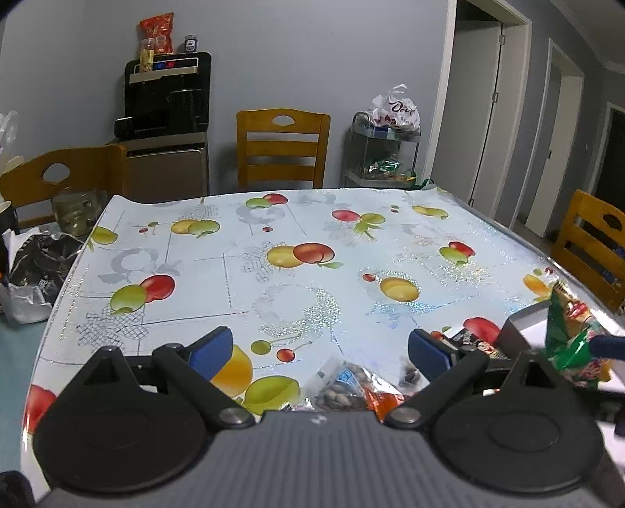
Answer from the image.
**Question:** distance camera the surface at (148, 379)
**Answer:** approximately 8.0 cm

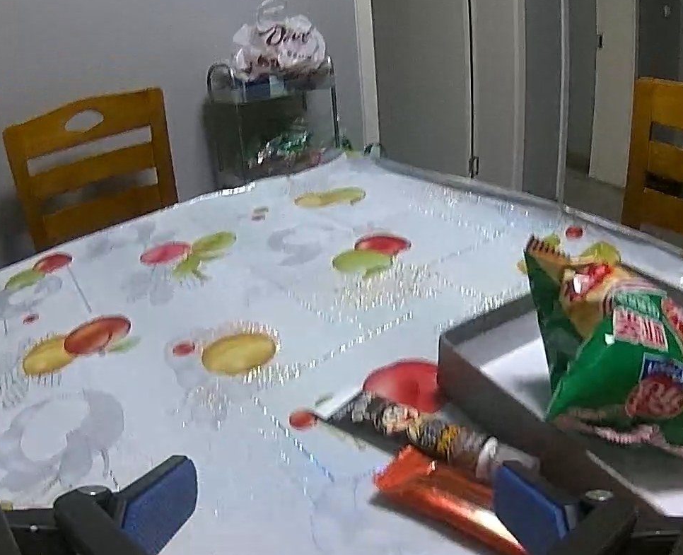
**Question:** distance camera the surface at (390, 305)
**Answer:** approximately 41.4 cm

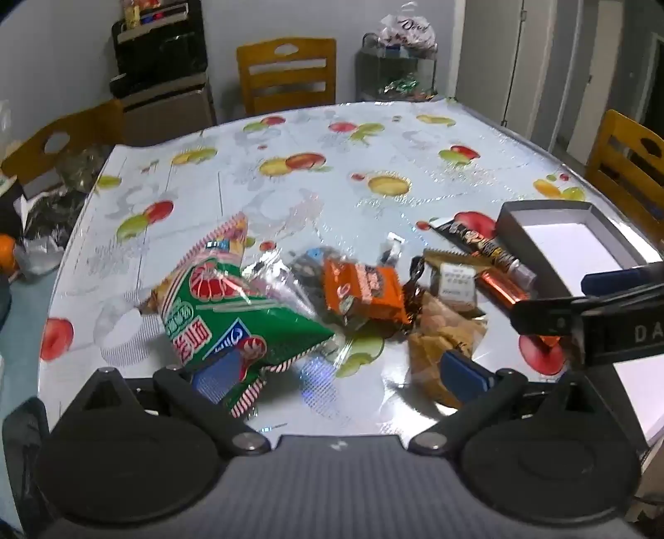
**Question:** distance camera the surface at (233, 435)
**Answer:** approximately 6.2 cm

